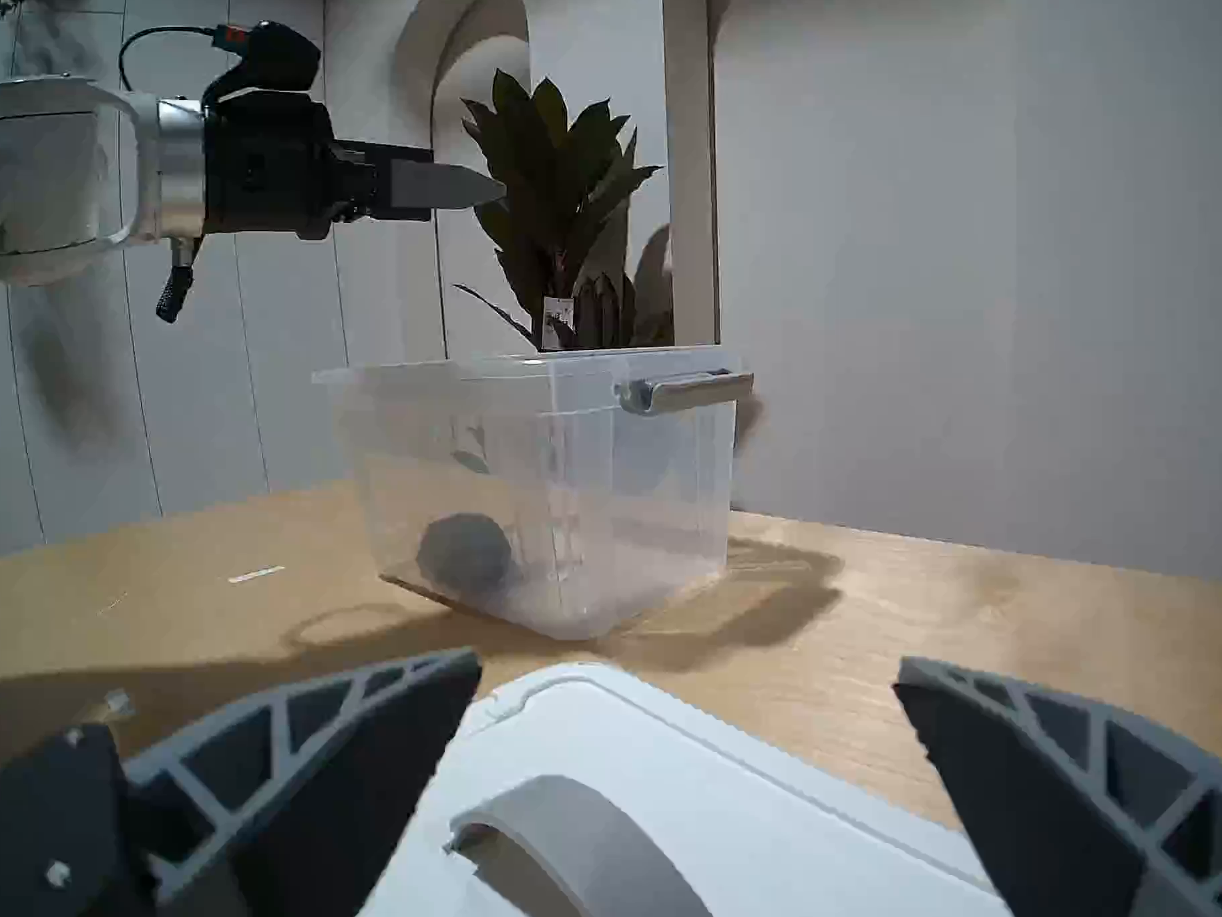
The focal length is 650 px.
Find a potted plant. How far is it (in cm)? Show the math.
Location: (558, 187)
Edge pixels: (476, 215), (629, 203)
Apparent size = sqrt((629 - 476)^2 + (215 - 203)^2) = 153 px
True size ≈ 37.2 cm
Depth = focal length * true size / apparent size = 650 * 37.2 / 153 = 158.0 cm
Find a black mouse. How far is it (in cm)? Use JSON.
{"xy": [465, 551], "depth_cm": 40.7}
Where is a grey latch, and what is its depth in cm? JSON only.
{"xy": [689, 390], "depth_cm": 35.4}
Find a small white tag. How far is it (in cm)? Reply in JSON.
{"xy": [564, 316], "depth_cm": 158.1}
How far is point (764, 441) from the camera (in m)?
1.789
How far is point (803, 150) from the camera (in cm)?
156.8
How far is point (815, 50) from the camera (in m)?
1.498
